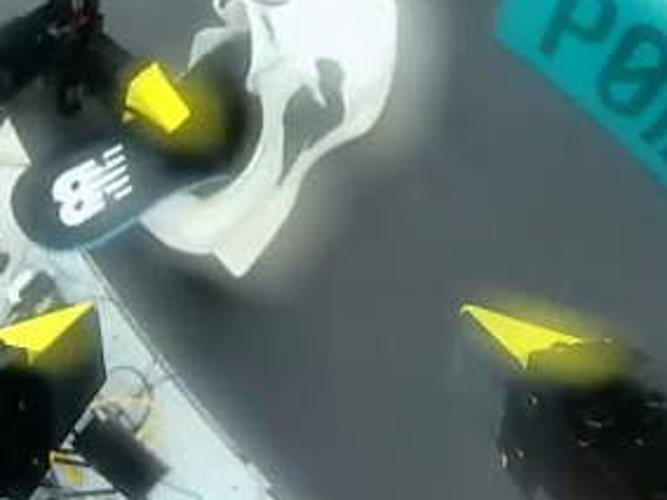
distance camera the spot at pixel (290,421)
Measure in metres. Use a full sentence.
The z-distance from the camera to the spot at pixel (290,421) is 0.352 m.
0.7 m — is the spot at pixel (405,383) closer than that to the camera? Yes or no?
yes
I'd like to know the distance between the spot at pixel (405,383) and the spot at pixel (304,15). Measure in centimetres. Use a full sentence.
The distance of the spot at pixel (405,383) from the spot at pixel (304,15) is about 28.0 cm.
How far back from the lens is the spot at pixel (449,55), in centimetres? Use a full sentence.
The z-distance from the camera to the spot at pixel (449,55) is 41.4 cm.
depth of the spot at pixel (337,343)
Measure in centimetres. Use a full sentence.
In camera coordinates, the spot at pixel (337,343) has a depth of 36.3 cm.
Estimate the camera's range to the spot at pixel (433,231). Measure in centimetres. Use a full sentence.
In this image, the depth of the spot at pixel (433,231) is roughly 37.9 cm.
